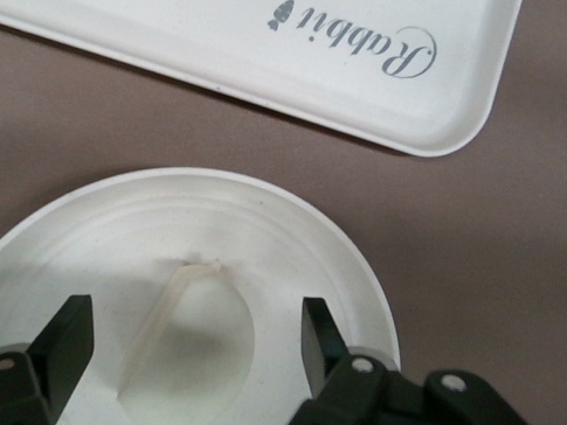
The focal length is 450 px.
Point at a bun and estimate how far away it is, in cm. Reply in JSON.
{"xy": [194, 326], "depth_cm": 16.0}
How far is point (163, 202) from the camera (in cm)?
18.7
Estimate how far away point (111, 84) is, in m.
0.195
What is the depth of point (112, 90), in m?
0.195
